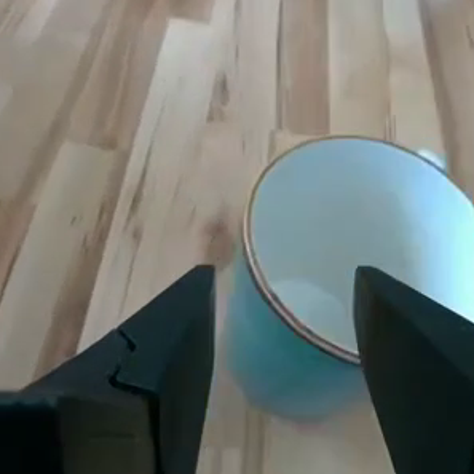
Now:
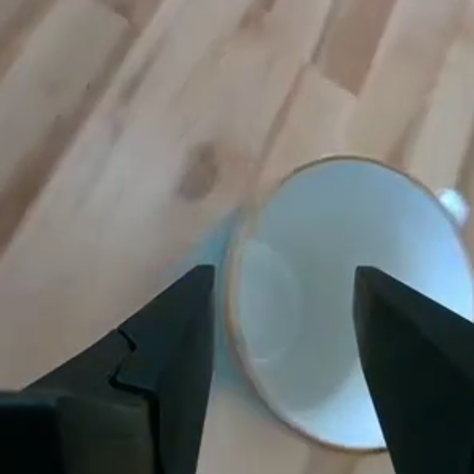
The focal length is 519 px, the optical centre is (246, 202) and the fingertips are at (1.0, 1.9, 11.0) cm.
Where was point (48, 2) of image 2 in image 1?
[49, 159]
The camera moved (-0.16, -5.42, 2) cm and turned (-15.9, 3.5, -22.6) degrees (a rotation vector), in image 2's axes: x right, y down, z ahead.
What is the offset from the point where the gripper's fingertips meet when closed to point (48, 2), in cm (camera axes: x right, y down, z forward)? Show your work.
In image 1: (49, 159)
Lens distortion: small
With the camera's turn undone = (49, 159) rotated by (15.9, -3.5, 22.6) degrees = (59, -83)
Shift in y = -83 - 2 = -85 px
Pixels from centre = -83 - 202 = -285 px
Depth = (focal length · move down - pixels from centre · move ahead) / shift = (519 · (-5.42) - (-285) · 2) / (-85) = (-2812.98 - (-570)) / (-85) = -2242.98 / (-85) = 26.4 cm
Right of the camera = (x - centre x) · depth / focal length = (48 - 246) · 26.4 / 519 = -10.1 cm
Down from the camera = (y - centre y) · depth / focal length = (2 - 202) · 26.4 / 519 = -10.2 cm
Offset = (right, down, depth) - fingertips = (-10.1, -10.2, 26.4) - (1.0, 1.9, 11.0) = (-11.1, -12.1, 15.4) cm
Between the fingers? no
